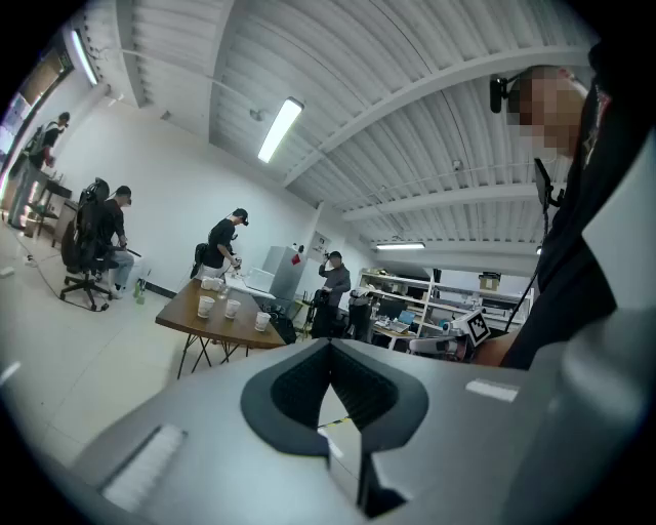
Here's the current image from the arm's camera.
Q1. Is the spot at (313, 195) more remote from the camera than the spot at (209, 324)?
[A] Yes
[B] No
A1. A

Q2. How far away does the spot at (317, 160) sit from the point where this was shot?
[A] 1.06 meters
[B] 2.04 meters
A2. B

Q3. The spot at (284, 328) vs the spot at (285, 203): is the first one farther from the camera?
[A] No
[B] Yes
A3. A

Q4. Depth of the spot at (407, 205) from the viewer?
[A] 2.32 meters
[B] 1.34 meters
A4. A

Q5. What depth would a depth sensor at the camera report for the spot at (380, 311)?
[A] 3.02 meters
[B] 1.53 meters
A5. A

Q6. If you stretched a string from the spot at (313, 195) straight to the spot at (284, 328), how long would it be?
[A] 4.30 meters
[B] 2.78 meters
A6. B

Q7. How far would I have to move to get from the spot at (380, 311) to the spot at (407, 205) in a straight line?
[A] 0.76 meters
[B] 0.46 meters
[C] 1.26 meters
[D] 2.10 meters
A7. D

